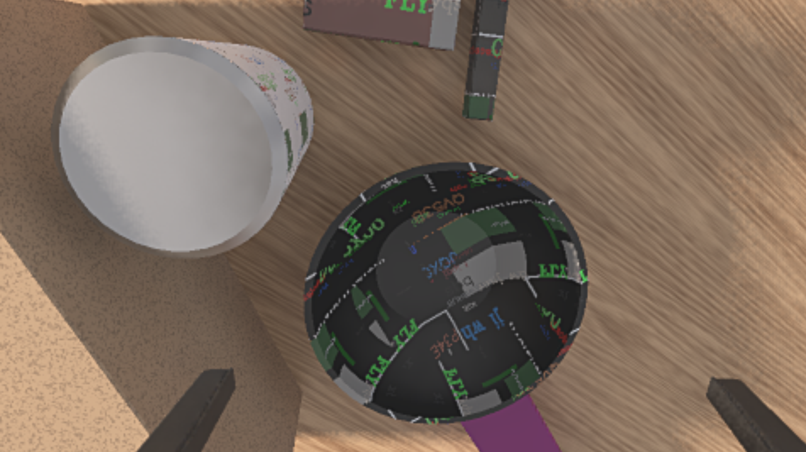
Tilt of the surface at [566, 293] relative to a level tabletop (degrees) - 68°
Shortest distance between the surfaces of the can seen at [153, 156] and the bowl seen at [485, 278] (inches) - 1 inch
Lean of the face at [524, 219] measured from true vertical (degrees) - 38°
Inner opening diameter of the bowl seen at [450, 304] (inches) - 5 inches
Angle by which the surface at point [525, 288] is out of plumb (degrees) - 43°
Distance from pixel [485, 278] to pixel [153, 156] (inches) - 8 inches
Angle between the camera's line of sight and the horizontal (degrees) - 72°
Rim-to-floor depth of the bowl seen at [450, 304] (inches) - 2 inches
